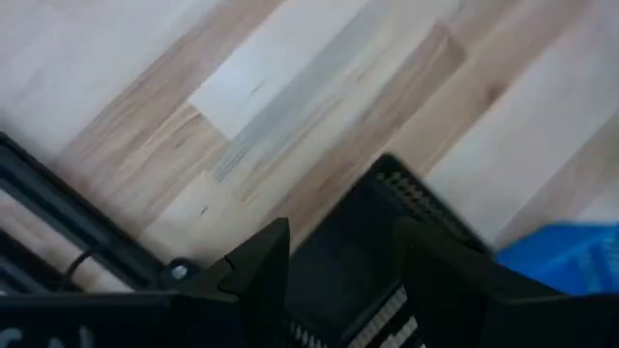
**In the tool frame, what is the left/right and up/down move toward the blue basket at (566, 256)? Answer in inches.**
Right: 7.3 inches, down: 3.3 inches

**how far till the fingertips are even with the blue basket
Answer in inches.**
4.2 inches

